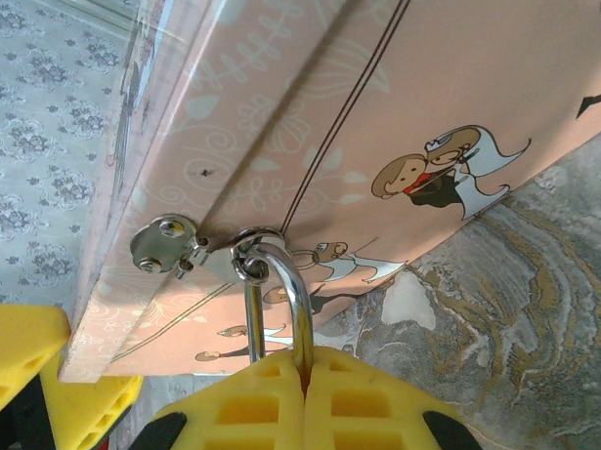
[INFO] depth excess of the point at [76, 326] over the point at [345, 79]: 54 millimetres
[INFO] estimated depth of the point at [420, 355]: 112 millimetres
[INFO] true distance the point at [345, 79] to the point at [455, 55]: 19 millimetres
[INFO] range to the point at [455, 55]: 63 millimetres
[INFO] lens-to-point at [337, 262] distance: 112 millimetres
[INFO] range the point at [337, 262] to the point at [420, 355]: 37 millimetres
